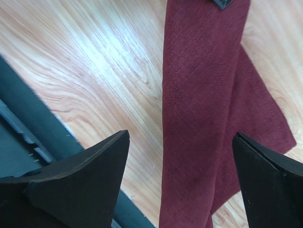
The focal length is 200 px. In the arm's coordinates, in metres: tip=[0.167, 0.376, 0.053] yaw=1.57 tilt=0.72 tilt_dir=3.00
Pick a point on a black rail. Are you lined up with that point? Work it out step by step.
Black rail: pixel (9, 128)
Spot straight below the gripper: (175, 127)
Offset right in the image ~ -0.145 m
Offset up in the image ~ 0.001 m
Image right, in the arm's axes = (cos(yaw), sin(yaw)) = (cos(1.57), sin(1.57)) = (0.001, 1.000)
Image up, in the arm's axes = (-sin(yaw), cos(yaw)) = (-1.000, 0.001)
Move = offset right * image right + offset up * image up = -0.145 * (0.001, 1.000) + 0.001 * (-1.000, 0.001) = (-0.001, -0.145) m
Goal = tip + move = (0.167, 0.376) + (-0.001, -0.145) = (0.166, 0.231) m
Distance to move = sqrt((-0.001)**2 + (-0.145)**2) = 0.145 m
Lined up (within 0.02 m)? 0.145 >= 0.02, so no
